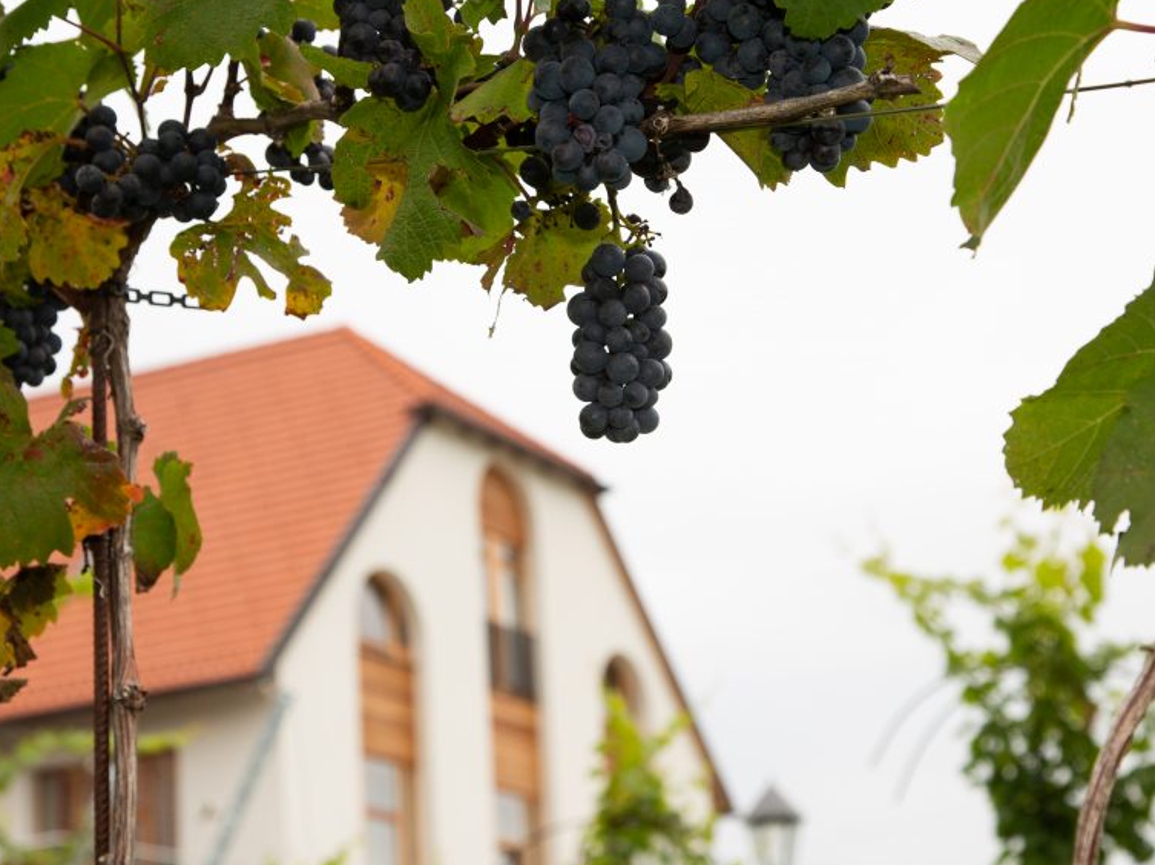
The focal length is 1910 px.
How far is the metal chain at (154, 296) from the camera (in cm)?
225.2
